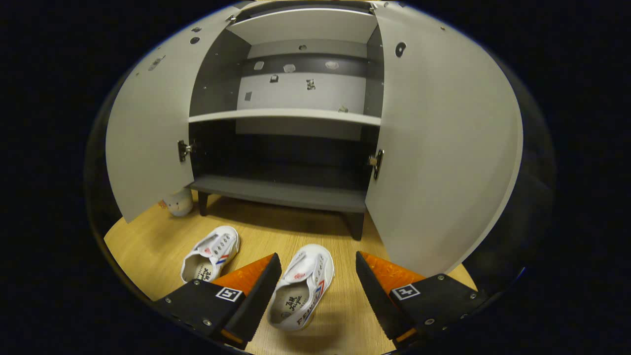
Q: Compare the depth of point (438, 178) and point (293, 218). Which is farther?
(a) point (293, 218) (b) point (438, 178)
A: (a) point (293, 218)
Q: Estimate the camera's range to point (296, 230).
(a) 26.5 cm (b) 62.4 cm (c) 95.9 cm (d) 40.7 cm
A: (d) 40.7 cm
Q: Please verify whether the lens is less than 60 cm from point (261, 193).
(a) Yes (b) No
A: (a) Yes
Q: How distant is point (438, 178) from point (401, 83)?
(a) 38.8 cm (b) 19.0 cm
A: (b) 19.0 cm
Q: In this picture, how far from the camera is point (401, 83)?
(a) 6.5 cm (b) 18.3 cm (c) 30.6 cm (d) 10.9 cm
A: (b) 18.3 cm
Q: How far would I have to move to get from point (261, 193) to point (212, 118) in a straight line?
(a) 23.8 cm (b) 14.1 cm
A: (a) 23.8 cm
